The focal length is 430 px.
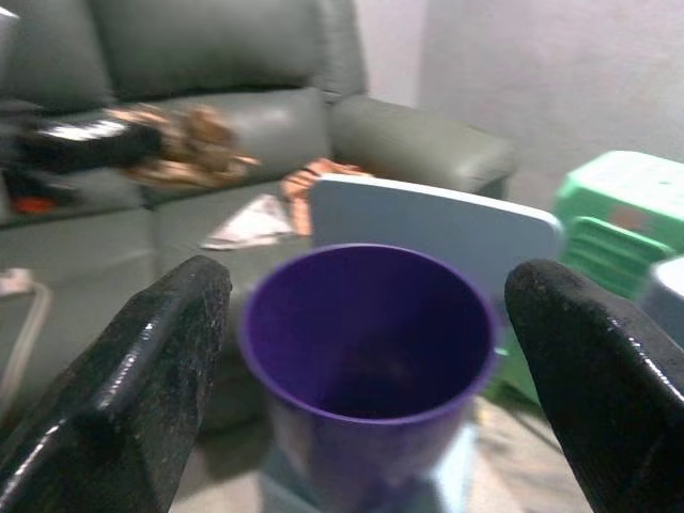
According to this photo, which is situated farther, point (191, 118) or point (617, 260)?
point (617, 260)

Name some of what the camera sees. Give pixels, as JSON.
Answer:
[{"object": "bin", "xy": [369, 353]}]

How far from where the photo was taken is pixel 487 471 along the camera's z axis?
3.124ft

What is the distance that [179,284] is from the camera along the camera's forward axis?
0.081 meters

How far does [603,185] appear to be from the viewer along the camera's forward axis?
30.67 inches

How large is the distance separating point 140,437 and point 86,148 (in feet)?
0.854

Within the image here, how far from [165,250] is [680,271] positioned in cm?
86.3

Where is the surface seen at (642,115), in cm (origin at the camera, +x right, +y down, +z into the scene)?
(69.2, -31.1, 98.5)

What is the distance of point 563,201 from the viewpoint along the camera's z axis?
813 millimetres

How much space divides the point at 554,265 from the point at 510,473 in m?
1.041

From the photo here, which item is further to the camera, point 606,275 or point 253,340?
point 606,275

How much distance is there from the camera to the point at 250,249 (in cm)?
91.0

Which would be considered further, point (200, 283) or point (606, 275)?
point (606, 275)

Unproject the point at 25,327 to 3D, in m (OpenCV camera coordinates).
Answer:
(-0.542, 0.130, 0.746)

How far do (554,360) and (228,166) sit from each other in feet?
1.040

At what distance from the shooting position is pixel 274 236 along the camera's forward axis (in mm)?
962

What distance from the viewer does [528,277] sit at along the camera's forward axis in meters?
0.091

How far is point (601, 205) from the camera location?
0.767 metres
